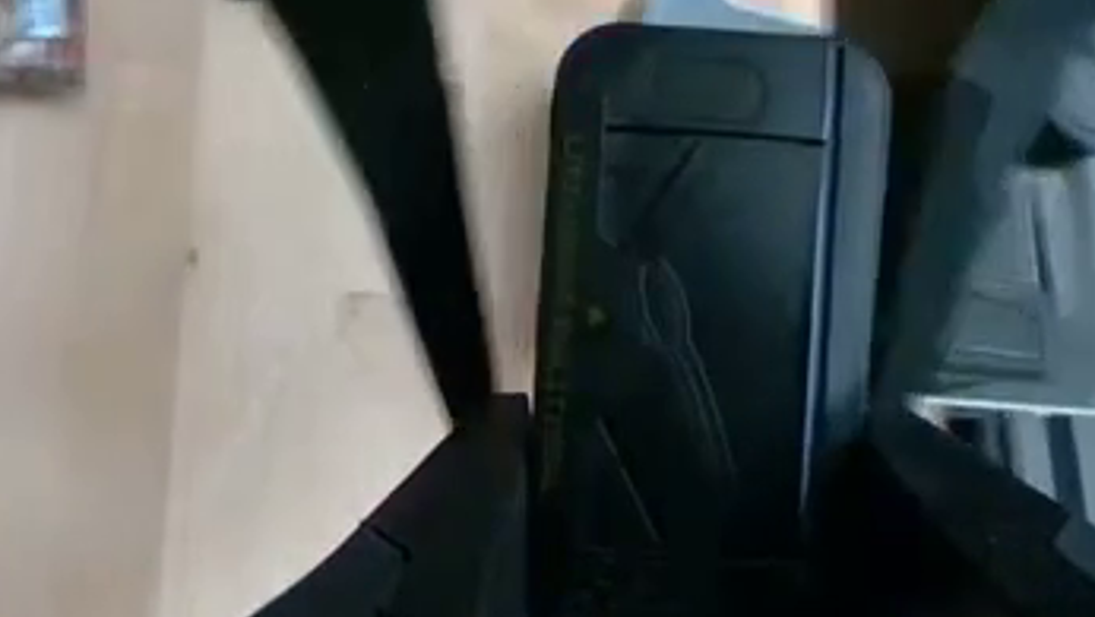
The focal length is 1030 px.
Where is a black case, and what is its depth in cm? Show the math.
Location: (694, 223)
Edge pixels: (539, 333), (864, 354)
Size in the image = √((864 − 539)² + (354 − 333)²) = 326 px
True size ≈ 2.9 cm
Distance = focal length × true size ÷ size in the image = 1030 × 2.9 ÷ 326 = 9.2 cm
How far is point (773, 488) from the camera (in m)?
0.091
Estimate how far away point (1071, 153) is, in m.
0.340
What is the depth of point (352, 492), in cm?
30.7
